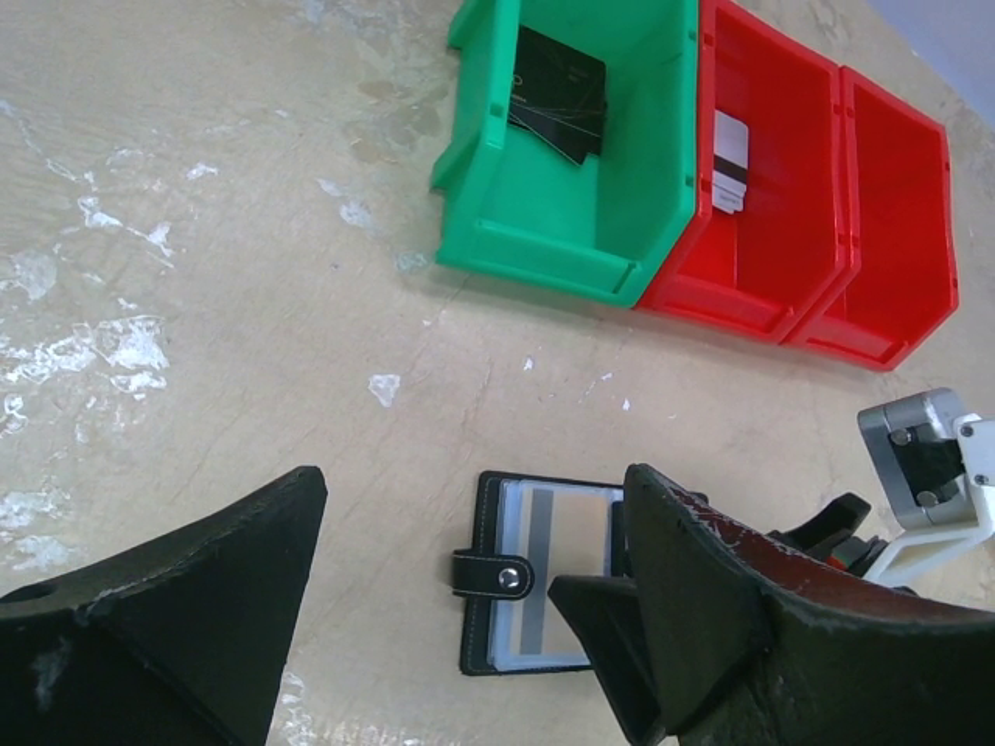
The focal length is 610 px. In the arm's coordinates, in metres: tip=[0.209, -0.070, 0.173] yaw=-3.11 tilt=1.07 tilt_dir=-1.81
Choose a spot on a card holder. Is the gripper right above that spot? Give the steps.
Card holder: pixel (488, 578)
Spot straight below the gripper: (337, 482)
Gap right in the picture ≈ 0.068 m
Gap up in the picture ≈ -0.046 m
Picture right, in the arm's axes = (cos(yaw), sin(yaw)) = (cos(-3.11), sin(-3.11)) = (-1.000, -0.032)
Picture up, in the arm's axes = (-sin(yaw), cos(yaw)) = (0.032, -1.000)
Move = gap right * picture right + gap up * picture up = 0.068 * (-1.000, -0.032) + (-0.046) * (0.032, -1.000) = (-0.069, 0.044) m
New position = tip + move = (0.209, -0.070) + (-0.069, 0.044) = (0.140, -0.026) m
Distance to move = sqrt((-0.069)^2 + 0.044^2) = 0.082 m
Lined up (within 0.02 m)? 0.082 >= 0.02, so no
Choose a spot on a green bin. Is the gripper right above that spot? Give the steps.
Green bin: pixel (588, 229)
Spot straight below the gripper: (337, 482)
Gap right in the picture ≈ 0.143 m
Gap up in the picture ≈ 0.155 m
Picture right, in the arm's axes = (cos(yaw), sin(yaw)) = (cos(-3.11), sin(-3.11)) = (-1.000, -0.032)
Picture up, in the arm's axes = (-sin(yaw), cos(yaw)) = (0.032, -1.000)
Move = gap right * picture right + gap up * picture up = 0.143 * (-1.000, -0.032) + 0.155 * (0.032, -1.000) = (-0.138, -0.160) m
New position = tip + move = (0.209, -0.070) + (-0.138, -0.160) = (0.071, -0.230) m
Distance to move = sqrt((-0.138)^2 + (-0.160)^2) = 0.211 m
Lined up (within 0.02 m)? 0.211 >= 0.02, so no
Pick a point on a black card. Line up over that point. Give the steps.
Black card: pixel (557, 92)
Spot straight below the gripper: (337, 482)
Gap right in the picture ≈ 0.116 m
Gap up in the picture ≈ 0.235 m
Picture right, in the arm's axes = (cos(yaw), sin(yaw)) = (cos(-3.11), sin(-3.11)) = (-1.000, -0.032)
Picture up, in the arm's axes = (-sin(yaw), cos(yaw)) = (0.032, -1.000)
Move = gap right * picture right + gap up * picture up = 0.116 * (-1.000, -0.032) + 0.235 * (0.032, -1.000) = (-0.108, -0.239) m
New position = tip + move = (0.209, -0.070) + (-0.108, -0.239) = (0.101, -0.309) m
Distance to move = sqrt((-0.108)^2 + (-0.239)^2) = 0.262 m
Lined up before the move (within 0.02 m)? 0.262 >= 0.02, so no
